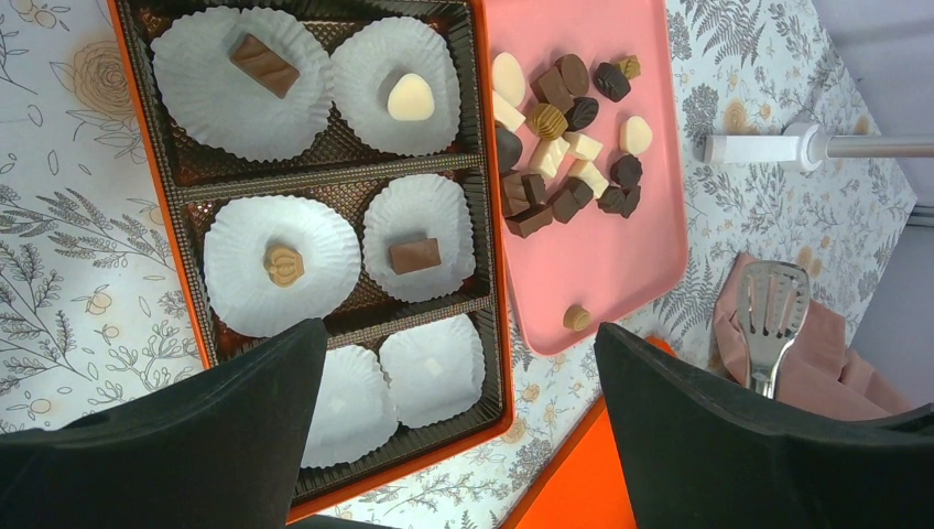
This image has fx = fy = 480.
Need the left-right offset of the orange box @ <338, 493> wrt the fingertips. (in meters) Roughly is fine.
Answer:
0.09 meters to the left.
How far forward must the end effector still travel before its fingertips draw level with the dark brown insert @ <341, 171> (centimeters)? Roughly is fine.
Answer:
15 centimeters.
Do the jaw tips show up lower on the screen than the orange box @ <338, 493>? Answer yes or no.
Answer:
No.
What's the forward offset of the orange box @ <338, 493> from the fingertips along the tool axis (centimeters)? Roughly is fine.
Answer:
1 centimeter.
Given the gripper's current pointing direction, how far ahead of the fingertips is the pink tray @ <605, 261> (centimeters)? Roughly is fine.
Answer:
22 centimeters.
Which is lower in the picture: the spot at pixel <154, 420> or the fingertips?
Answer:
In the picture, the spot at pixel <154, 420> appears lower than the fingertips.
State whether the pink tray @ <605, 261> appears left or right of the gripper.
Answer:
Right.
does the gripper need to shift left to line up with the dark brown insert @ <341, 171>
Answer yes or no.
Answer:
Yes.
